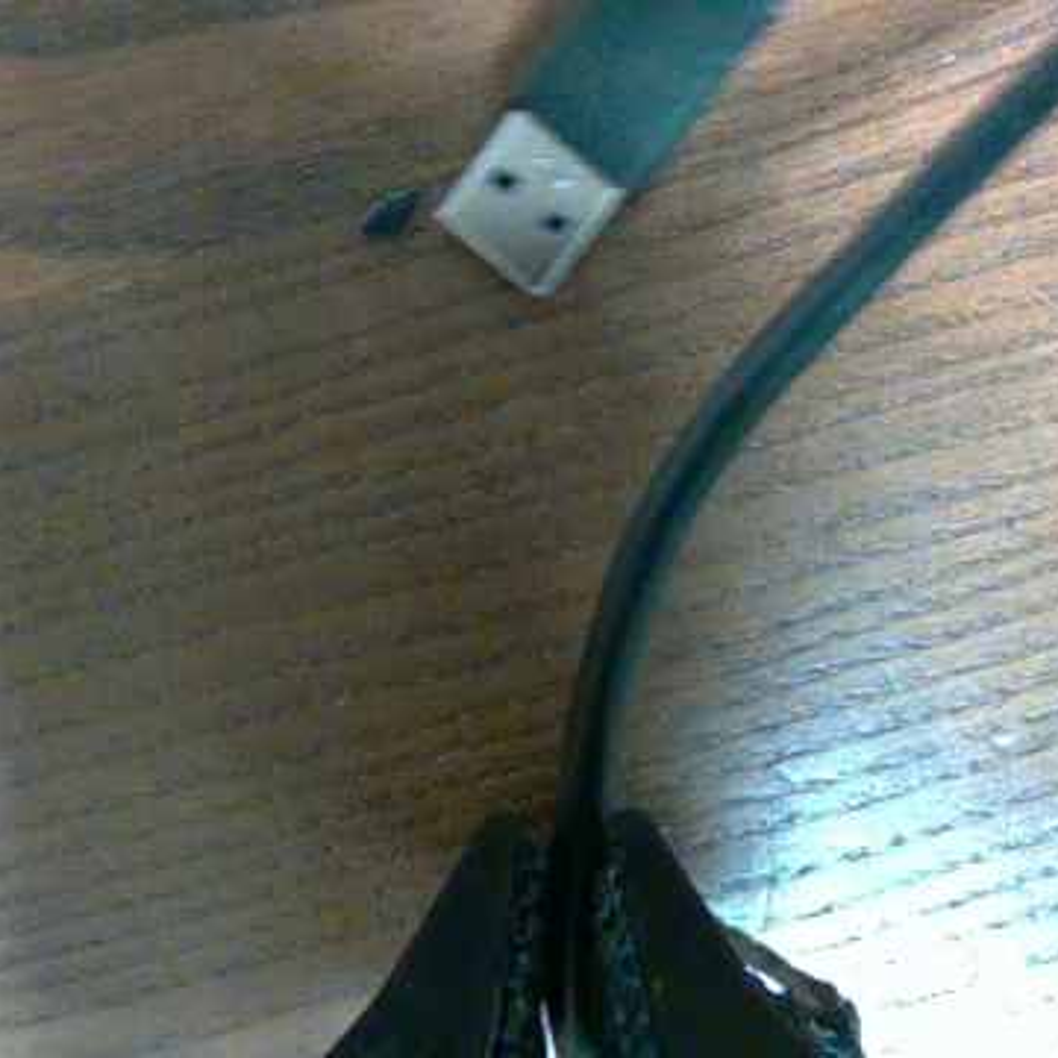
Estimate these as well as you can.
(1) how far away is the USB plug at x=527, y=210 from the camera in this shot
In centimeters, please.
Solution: 9.3
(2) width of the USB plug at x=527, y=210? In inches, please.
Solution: 0.5
